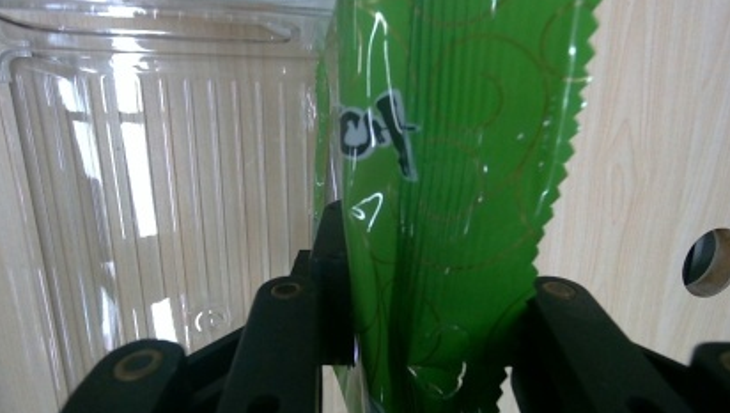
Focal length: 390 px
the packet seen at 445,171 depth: 2.2 inches
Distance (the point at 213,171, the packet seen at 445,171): 6.0 inches
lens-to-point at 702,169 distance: 9.4 inches
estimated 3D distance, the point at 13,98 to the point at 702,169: 14.5 inches
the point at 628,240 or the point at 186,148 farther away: the point at 628,240
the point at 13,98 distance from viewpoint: 6.3 inches
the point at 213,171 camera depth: 7.2 inches
